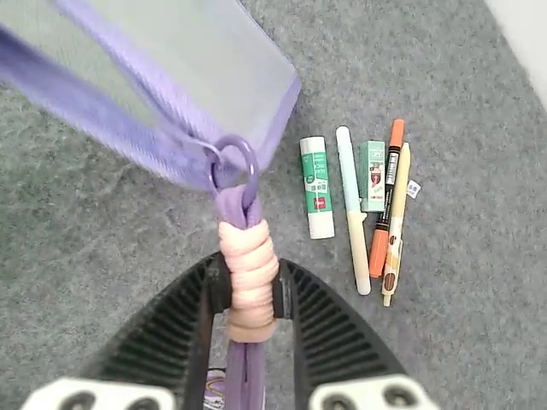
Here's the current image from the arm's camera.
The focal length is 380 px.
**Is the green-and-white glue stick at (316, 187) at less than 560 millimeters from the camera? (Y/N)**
Y.

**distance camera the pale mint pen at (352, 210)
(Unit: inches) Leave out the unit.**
12.7

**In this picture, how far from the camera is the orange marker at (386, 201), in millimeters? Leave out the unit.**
332

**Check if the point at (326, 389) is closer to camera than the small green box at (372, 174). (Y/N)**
Y.

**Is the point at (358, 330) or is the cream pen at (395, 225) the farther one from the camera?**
cream pen at (395, 225)

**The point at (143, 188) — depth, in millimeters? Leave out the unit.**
282

